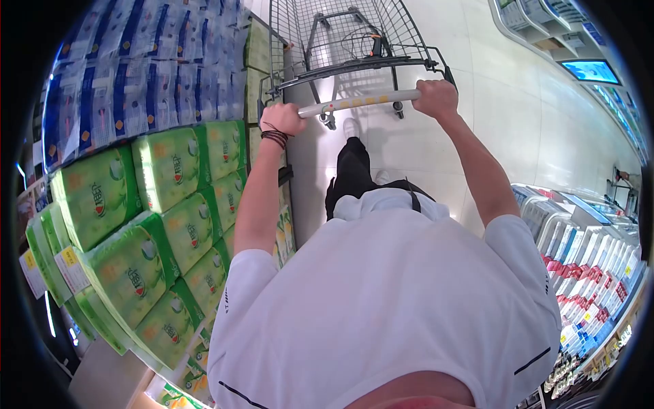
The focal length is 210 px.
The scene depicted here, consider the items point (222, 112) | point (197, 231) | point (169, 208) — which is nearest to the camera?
point (169, 208)

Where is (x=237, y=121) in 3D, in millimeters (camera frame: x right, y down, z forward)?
(-392, -376, 726)

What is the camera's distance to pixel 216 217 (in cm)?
67.4

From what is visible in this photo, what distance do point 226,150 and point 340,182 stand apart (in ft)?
1.489

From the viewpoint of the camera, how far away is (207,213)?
2.015 feet

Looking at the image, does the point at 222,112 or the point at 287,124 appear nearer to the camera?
the point at 287,124

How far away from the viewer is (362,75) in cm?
115.9

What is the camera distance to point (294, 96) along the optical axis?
3.862 feet

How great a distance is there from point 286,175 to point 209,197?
2.789 feet

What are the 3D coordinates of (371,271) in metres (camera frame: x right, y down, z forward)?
(0.048, 0.076, 0.266)

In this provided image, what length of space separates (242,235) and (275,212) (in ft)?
0.276

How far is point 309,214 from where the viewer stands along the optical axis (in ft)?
5.617

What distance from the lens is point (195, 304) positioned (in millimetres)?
540

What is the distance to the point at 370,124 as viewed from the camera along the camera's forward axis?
4.256 feet

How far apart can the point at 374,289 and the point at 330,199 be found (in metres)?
0.462

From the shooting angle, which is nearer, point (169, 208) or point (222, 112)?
point (169, 208)

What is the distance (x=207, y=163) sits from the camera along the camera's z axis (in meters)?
0.597

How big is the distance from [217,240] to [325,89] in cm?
113.6

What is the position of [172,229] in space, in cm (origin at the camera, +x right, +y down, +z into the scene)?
(-44.7, 4.3, 45.1)

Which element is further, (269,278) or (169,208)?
(169,208)

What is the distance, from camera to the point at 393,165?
4.523 ft

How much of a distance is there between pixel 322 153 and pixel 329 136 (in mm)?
137

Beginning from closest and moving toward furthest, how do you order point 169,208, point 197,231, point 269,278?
point 269,278 < point 169,208 < point 197,231
